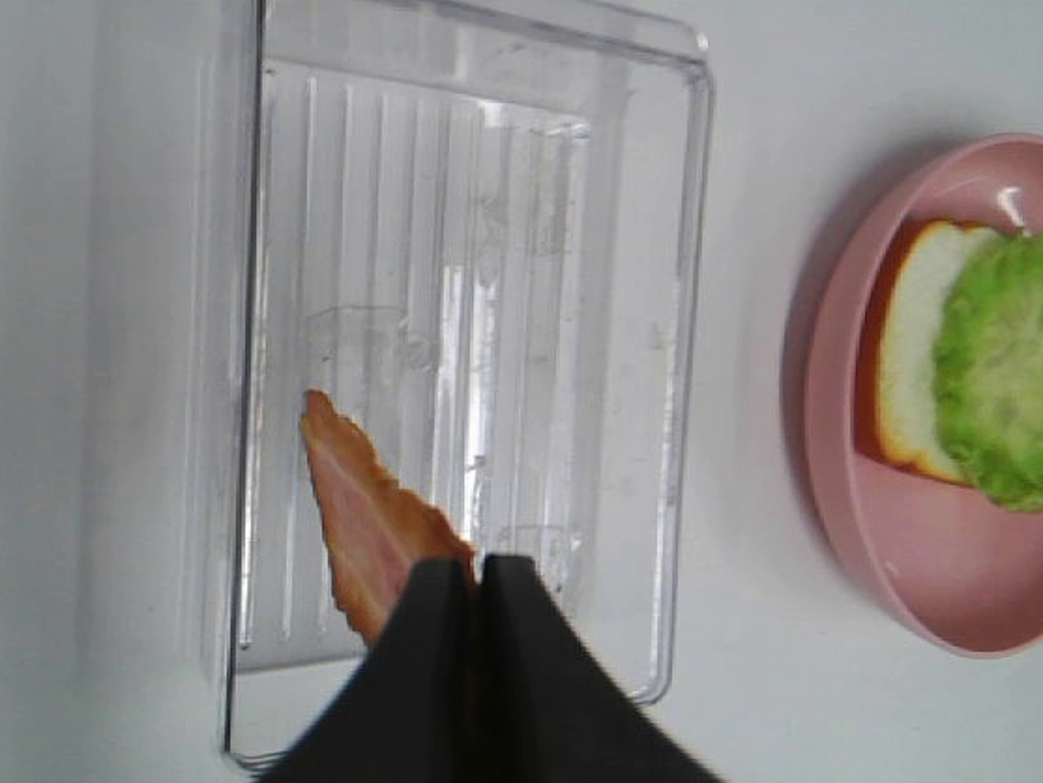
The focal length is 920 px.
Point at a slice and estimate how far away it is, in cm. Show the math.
Location: (905, 384)
Opposite edges: (913, 466), (951, 224)
Size in pixels = sqrt((951 - 913)^2 + (466 - 224)^2) = 245 px
Real size ≈ 9.4 cm
Depth = focal length * real size / size in pixels = 920 * 9.4 / 245 = 35.3 cm
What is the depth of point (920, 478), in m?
0.39
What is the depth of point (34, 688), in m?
0.24
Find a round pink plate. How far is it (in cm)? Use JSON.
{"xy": [970, 572], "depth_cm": 40.7}
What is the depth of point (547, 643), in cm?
9.3
